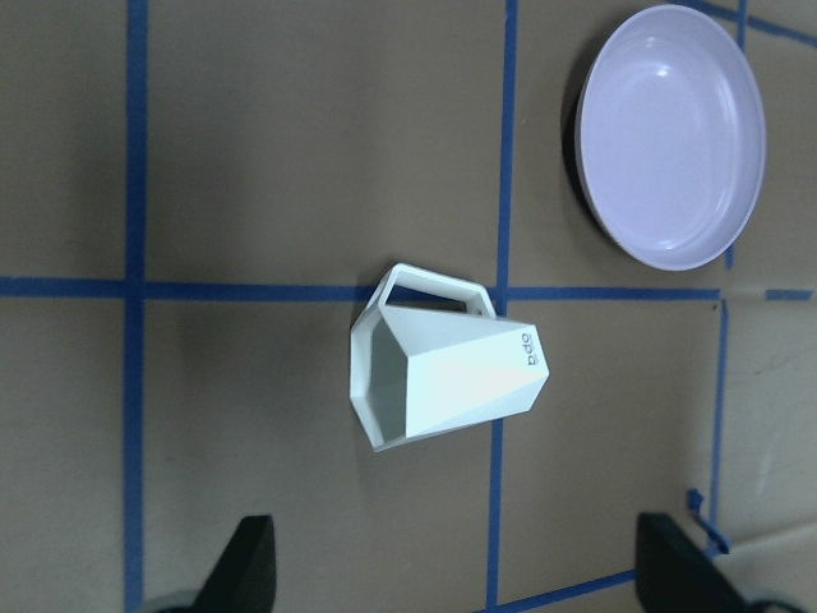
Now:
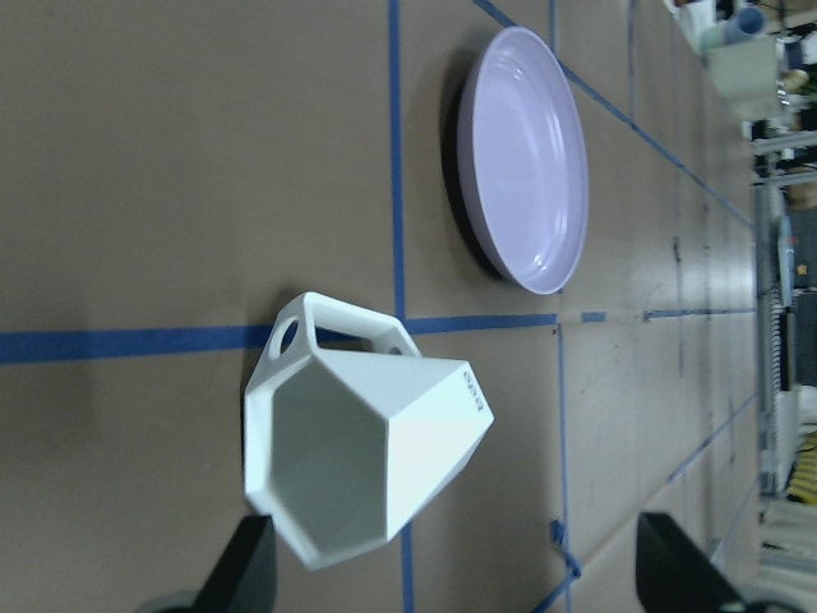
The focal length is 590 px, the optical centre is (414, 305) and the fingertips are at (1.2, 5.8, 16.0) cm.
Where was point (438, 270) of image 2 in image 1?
[550, 245]
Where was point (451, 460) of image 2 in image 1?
[486, 398]
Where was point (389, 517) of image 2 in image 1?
[408, 424]
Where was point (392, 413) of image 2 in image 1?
[415, 353]
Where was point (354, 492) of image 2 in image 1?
[396, 404]
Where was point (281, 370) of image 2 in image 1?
[365, 318]
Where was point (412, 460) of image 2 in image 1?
[433, 388]
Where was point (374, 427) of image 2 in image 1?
[403, 361]
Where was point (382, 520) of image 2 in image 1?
[404, 425]
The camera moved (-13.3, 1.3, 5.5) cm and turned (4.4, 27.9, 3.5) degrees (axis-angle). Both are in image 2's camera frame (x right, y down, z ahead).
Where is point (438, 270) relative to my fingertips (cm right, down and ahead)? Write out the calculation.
Same point in image 1: (550, 245)
Lens distortion: small
Without the rotation = (550, 245) rotated by (-4.4, -27.9, -3.5) degrees = (254, 292)
Disparity in x = 254 - 438 = -184 px
Pixels from centre = 254 - 414 = -160 px
Depth = (focal length * move right - pixels from centre * move ahead) / disparity = (590 * (-13.3) - (-160) * 5.5) / (-184) = (-7847 - (-880)) / (-184) = -6967 / (-184) = 37.9 cm
Right of the camera = (x - centre x) * depth / focal length = (438 - 414) * 37.9 / 590 = 1.5 cm
Down from the camera = (y - centre y) * depth / focal length = (270 - 305) * 37.9 / 590 = -2.2 cm
Offset = (right, down, depth) - fingertips = (1.5, -2.2, 37.9) - (1.2, 5.8, 16.0) = (0.3, -8.0, 21.9) cm
Between the fingers? no
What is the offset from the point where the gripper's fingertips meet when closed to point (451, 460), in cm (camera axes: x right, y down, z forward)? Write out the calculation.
Same point in image 1: (486, 398)
Lens distortion: small
Without the rotation = (486, 398) rotated by (-4.4, -27.9, -3.5) degrees = (195, 458)
Disparity in x = 195 - 451 = -256 px
Pixels from centre = 195 - 414 = -219 px
Depth = (focal length * move right - pixels from centre * move ahead) / disparity = (590 * (-13.3) - (-219) * 5.5) / (-256) = (-7847 - (-1204.5)) / (-256) = -6642.5 / (-256) = 25.9 cm
Right of the camera = (x - centre x) * depth / focal length = (451 - 414) * 25.9 / 590 = 1.6 cm
Down from the camera = (y - centre y) * depth / focal length = (460 - 305) * 25.9 / 590 = 6.8 cm
Offset = (right, down, depth) - fingertips = (1.6, 6.8, 25.9) - (1.2, 5.8, 16.0) = (0.4, 1.0, 9.9) cm
Between the fingers? no
